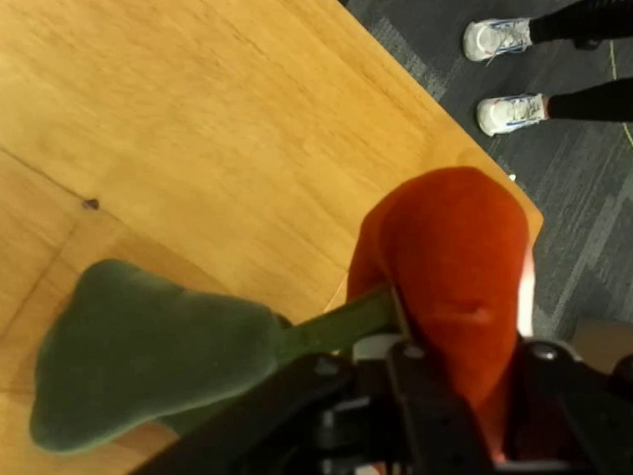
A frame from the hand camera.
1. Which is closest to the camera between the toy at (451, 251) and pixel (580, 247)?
the toy at (451, 251)
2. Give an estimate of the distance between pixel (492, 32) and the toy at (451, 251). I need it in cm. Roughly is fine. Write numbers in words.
one hundred sixty-seven centimetres
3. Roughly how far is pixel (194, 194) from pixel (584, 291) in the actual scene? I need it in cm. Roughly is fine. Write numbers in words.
two hundred ten centimetres
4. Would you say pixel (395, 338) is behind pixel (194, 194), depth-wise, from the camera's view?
no
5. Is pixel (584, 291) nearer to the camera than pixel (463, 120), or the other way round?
pixel (463, 120)
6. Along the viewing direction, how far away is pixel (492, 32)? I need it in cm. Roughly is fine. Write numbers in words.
one hundred sixty-five centimetres
